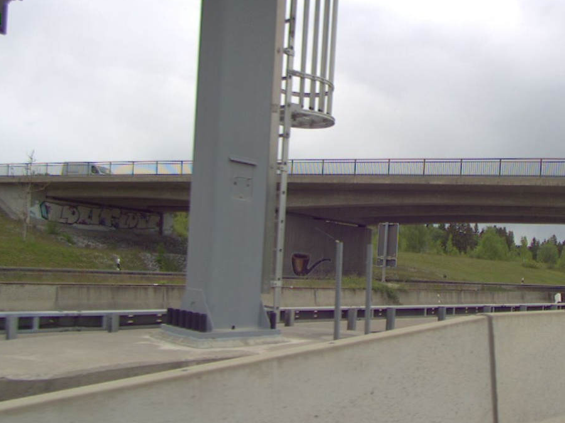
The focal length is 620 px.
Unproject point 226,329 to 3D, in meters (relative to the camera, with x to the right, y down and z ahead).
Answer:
(-0.51, 1.07, 5.80)

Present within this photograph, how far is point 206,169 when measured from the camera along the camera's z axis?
5.88 meters

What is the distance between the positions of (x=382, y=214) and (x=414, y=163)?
943 centimetres

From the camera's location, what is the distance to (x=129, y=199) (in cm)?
6274

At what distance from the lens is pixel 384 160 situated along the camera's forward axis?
1669 inches

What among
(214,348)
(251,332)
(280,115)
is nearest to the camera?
(214,348)

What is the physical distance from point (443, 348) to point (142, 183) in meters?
51.9

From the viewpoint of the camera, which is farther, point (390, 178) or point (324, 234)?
point (324, 234)

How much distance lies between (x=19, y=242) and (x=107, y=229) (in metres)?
18.4

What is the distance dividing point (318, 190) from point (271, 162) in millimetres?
40698

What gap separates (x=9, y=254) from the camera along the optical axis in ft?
139

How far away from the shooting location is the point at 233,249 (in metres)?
5.91

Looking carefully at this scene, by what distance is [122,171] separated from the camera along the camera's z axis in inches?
2119

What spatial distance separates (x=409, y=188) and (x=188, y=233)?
38.7 metres

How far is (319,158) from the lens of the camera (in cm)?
4472

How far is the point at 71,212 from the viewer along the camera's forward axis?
2443 inches

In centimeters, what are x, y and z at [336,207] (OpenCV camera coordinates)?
(459, -35, 5153)

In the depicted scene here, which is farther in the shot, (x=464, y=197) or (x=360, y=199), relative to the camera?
(x=360, y=199)

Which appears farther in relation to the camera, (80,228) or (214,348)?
(80,228)

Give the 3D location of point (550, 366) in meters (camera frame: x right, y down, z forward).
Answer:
(2.01, 1.12, 4.39)

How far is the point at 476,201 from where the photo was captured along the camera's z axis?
1612 inches

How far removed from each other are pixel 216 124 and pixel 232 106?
0.89 feet

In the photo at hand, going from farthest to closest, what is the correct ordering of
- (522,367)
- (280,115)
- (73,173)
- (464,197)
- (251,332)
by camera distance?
(73,173) → (464,197) → (280,115) → (251,332) → (522,367)
